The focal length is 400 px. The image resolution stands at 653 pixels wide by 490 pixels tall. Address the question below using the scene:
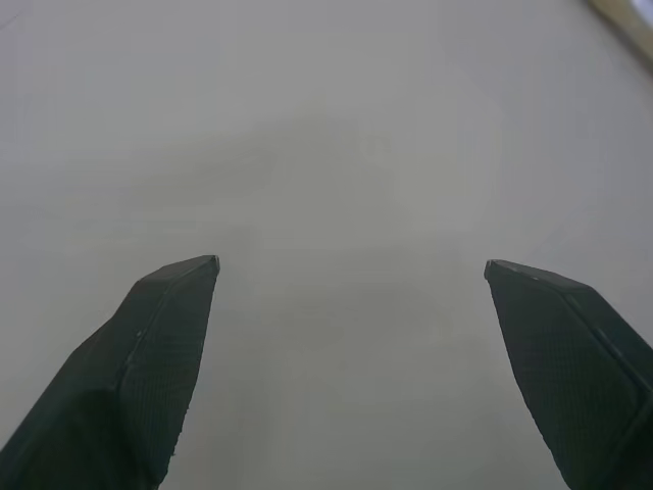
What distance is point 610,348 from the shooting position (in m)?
0.061

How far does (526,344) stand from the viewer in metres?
0.082

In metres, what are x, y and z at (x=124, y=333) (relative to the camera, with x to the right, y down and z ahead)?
(-0.031, 0.014, 0.062)

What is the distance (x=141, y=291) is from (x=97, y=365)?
0.053ft

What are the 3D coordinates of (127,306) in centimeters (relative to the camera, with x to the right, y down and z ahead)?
(-3.4, 1.0, 6.7)

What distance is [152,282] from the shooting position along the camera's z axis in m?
0.074

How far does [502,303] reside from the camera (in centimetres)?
9.4

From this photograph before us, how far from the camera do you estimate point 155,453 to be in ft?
0.214

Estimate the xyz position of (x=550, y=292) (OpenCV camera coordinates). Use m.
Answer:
(0.041, 0.009, 0.074)

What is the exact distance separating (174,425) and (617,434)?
0.237 feet

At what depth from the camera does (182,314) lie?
0.249 ft

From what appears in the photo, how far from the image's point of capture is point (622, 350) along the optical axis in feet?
0.197

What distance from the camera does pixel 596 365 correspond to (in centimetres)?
6.3

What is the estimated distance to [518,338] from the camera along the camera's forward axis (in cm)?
8.6
